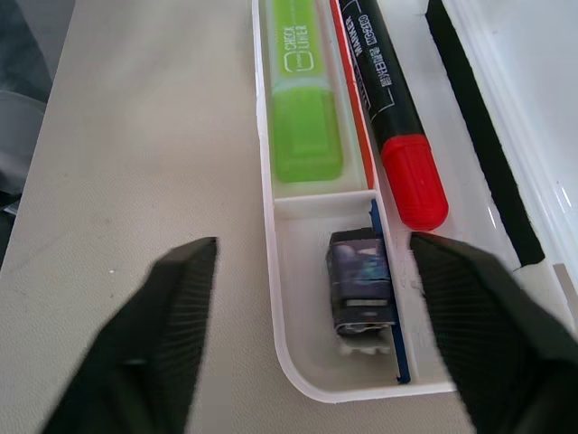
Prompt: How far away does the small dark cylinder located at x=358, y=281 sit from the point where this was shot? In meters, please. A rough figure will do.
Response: 0.11 meters.

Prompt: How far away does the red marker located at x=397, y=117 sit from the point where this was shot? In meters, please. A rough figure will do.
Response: 0.13 meters.

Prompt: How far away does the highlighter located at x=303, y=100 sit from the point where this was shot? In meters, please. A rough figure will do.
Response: 0.14 meters.

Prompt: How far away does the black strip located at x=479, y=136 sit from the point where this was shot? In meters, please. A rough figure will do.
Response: 0.14 meters.

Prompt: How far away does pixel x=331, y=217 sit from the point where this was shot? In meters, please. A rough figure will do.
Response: 0.13 meters.

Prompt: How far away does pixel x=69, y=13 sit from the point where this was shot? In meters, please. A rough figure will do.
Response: 0.18 meters.

